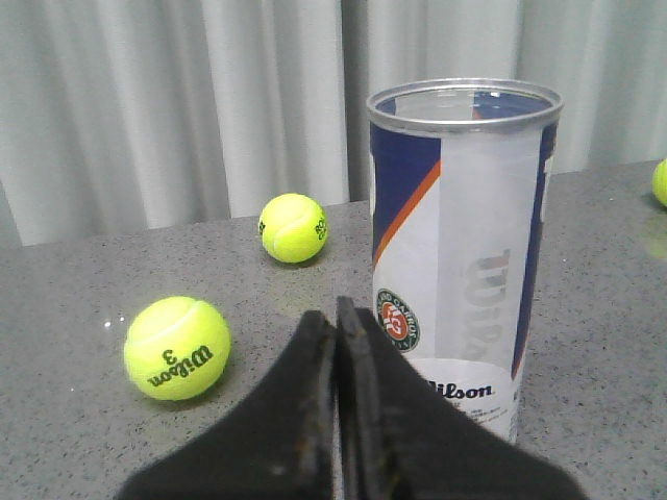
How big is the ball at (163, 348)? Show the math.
True size: about 6.5 cm
Opposite edges: (124, 348), (229, 348)
Size in the image = 229 - 124 = 105 px
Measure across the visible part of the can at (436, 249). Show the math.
True size: about 6.6 cm
Opposite edges: (374, 241), (536, 264)
Size in the image = sqrt((536 - 374)^2 + (264 - 241)^2) = 164 px
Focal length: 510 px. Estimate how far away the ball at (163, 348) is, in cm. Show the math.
Distance from the camera = focal length * true size / size in the image = 510 * 6.5 / 105 = 31.6 cm
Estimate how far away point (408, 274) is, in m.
0.209
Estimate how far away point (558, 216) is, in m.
0.564
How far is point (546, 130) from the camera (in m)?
0.183
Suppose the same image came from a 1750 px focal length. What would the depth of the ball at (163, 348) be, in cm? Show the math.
Distance from the camera = focal length * true size / size in the image = 1750 * 6.5 / 105 = 108.3 cm
